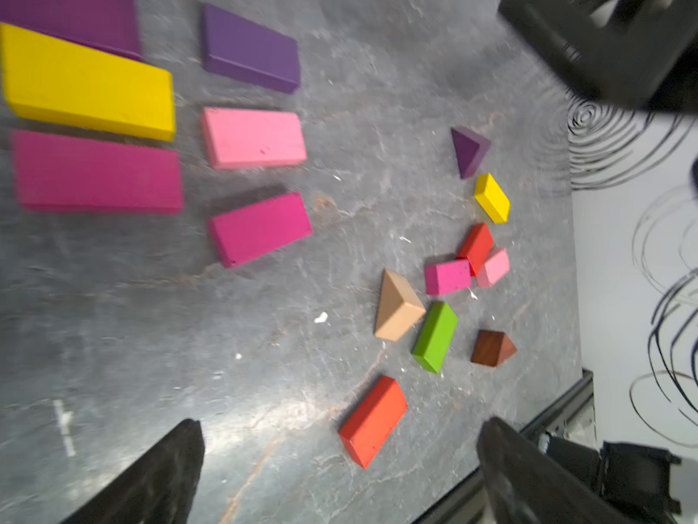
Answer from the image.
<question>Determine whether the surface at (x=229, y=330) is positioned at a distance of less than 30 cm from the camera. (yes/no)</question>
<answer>yes</answer>
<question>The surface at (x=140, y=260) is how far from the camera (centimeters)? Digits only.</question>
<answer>15.0</answer>
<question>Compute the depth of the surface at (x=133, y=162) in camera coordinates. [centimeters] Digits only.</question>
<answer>13.8</answer>
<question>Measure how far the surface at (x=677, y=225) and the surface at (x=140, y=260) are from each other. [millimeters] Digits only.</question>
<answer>816</answer>
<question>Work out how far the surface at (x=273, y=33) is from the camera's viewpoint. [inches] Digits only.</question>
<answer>7.5</answer>
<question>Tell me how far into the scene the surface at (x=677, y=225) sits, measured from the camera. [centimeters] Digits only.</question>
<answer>55.5</answer>
